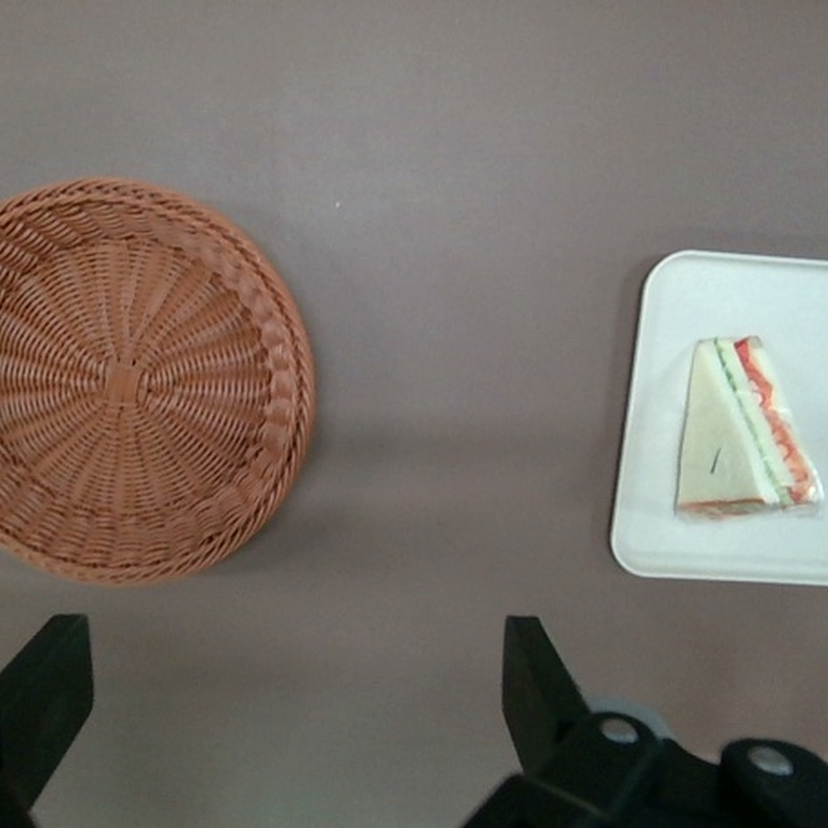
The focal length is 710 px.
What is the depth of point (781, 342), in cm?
56.2
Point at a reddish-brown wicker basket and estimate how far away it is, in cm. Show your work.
Pixel: (109, 365)
Opposite edges: (109, 180), (109, 583)
Span in the image = 583 − 180 = 403 px
Actual span ≈ 29.0 cm
Distance = focal length × actual span ÷ span in the image = 710 × 29.0 ÷ 403 = 51.1 cm
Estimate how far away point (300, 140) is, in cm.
52.8
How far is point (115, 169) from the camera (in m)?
0.528
